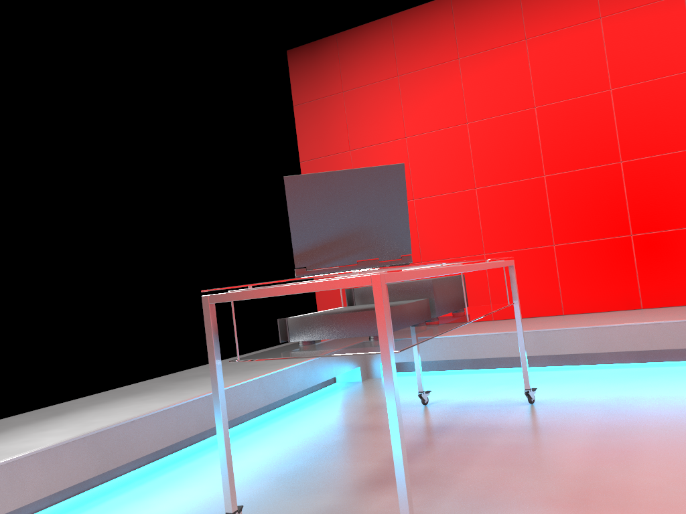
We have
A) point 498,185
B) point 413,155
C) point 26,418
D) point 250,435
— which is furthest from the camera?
point 413,155

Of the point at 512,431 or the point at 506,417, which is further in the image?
the point at 506,417

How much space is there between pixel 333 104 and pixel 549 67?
1.74 meters

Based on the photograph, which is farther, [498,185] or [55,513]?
[498,185]

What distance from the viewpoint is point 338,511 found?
5.71 ft

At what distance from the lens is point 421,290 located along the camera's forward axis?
2.21 meters

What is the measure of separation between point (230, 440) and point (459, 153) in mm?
2786

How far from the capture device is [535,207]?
4271 mm

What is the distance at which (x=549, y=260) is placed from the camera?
4233 mm

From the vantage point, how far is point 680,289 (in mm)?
3861

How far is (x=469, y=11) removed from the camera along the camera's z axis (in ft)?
14.7

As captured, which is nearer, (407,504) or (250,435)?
(407,504)

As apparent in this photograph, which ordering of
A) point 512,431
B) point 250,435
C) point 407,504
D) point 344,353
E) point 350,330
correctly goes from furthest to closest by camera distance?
1. point 250,435
2. point 512,431
3. point 350,330
4. point 344,353
5. point 407,504

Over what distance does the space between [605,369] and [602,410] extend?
3.08 feet

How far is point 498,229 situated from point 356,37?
78.3 inches

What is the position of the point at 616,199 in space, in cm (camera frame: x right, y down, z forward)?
(185, -39, 403)

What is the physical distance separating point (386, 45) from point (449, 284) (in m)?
3.02

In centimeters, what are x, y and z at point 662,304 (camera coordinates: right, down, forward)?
(210, 31, 391)

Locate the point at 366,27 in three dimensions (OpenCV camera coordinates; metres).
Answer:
(0.19, -1.88, 4.86)

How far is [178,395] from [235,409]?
0.90 feet

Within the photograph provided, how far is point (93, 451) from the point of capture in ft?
6.79

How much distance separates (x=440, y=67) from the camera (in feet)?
15.0

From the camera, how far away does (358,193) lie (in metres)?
1.66
